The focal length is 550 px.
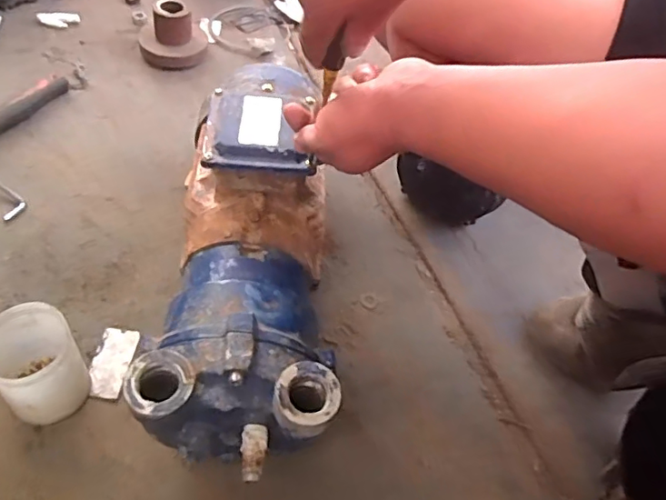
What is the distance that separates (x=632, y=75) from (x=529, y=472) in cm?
45.6

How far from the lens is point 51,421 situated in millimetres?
538

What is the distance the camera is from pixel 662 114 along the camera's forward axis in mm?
246

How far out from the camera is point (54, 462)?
52.3 cm

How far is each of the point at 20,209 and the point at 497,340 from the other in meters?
0.626

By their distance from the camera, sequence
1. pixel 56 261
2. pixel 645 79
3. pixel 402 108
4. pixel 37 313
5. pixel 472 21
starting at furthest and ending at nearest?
pixel 56 261
pixel 37 313
pixel 472 21
pixel 402 108
pixel 645 79

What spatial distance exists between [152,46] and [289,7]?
32.6cm

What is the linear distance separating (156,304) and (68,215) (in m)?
0.187

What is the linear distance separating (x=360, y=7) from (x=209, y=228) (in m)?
0.277

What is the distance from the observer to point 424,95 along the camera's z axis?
0.371m

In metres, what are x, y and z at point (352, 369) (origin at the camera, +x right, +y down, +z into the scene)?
(0.023, 0.136, 0.636)

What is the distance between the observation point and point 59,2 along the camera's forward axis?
102.0 centimetres

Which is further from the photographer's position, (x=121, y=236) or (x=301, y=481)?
(x=121, y=236)

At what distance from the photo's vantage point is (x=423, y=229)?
2.589ft

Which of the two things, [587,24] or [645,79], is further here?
[587,24]

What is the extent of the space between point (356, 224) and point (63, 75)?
0.538 meters

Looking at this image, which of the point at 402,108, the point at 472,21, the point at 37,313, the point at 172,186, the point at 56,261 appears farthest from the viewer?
the point at 172,186

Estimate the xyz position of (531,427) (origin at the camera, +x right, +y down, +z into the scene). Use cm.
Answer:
(22.0, 19.7, 62.6)

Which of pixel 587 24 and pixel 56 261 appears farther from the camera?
pixel 56 261

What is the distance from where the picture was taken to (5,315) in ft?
1.675

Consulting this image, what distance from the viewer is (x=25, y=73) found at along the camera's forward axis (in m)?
0.862

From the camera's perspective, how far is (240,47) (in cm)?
101.1

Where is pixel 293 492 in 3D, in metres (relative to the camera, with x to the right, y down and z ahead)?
(-0.039, 0.238, 0.552)
